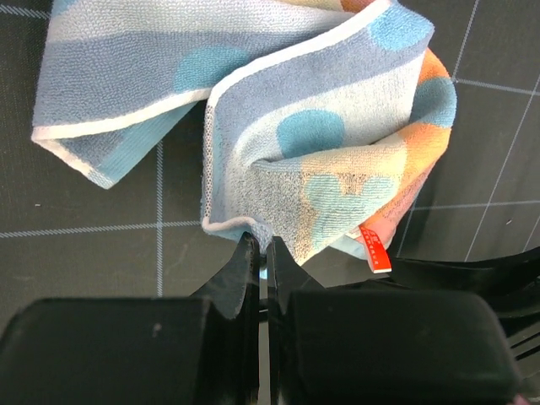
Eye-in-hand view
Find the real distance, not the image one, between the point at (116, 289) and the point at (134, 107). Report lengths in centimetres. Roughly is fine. around 13 centimetres
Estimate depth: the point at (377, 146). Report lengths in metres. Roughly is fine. around 0.19 metres
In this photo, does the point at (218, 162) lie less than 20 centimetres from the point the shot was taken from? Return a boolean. true
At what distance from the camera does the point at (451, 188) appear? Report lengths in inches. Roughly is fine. around 12 inches
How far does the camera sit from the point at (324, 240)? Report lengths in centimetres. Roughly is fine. around 20 centimetres
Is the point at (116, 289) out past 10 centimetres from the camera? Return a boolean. true
